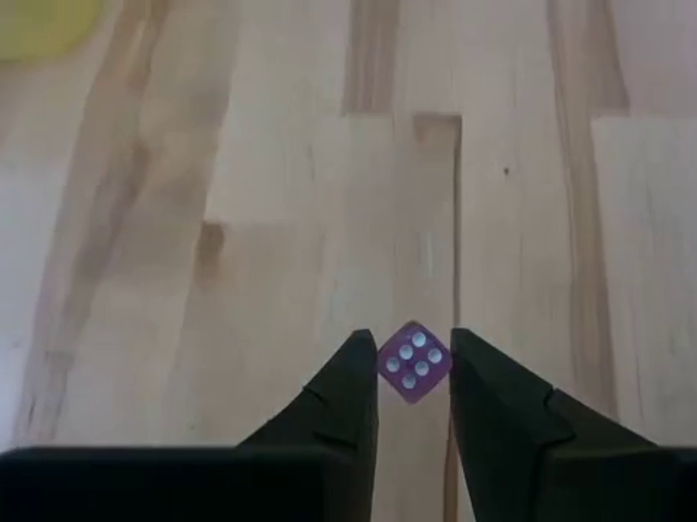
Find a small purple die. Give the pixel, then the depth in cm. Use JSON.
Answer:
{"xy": [411, 360], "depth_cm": 10.1}

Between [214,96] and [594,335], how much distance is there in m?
0.157

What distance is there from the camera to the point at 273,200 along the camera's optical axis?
0.163 metres

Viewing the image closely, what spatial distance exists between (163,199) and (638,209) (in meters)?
0.159

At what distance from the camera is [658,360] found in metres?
0.127

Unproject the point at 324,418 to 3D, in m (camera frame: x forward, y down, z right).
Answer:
(0.065, 0.022, -0.003)

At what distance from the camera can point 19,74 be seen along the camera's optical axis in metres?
0.201

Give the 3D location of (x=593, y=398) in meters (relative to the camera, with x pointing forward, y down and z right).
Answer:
(0.126, 0.038, 0.068)

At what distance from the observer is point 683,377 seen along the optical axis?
0.124 metres

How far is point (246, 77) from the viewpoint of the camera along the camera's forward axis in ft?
0.602

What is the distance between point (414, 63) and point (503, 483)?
0.494 feet

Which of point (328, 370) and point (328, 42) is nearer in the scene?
point (328, 370)

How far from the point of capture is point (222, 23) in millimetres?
195

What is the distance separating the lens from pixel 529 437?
60 millimetres

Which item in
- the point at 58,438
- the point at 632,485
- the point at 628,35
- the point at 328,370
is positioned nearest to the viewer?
the point at 632,485

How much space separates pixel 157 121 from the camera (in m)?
0.183

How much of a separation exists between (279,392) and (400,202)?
0.071m

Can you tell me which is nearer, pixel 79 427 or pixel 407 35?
pixel 79 427
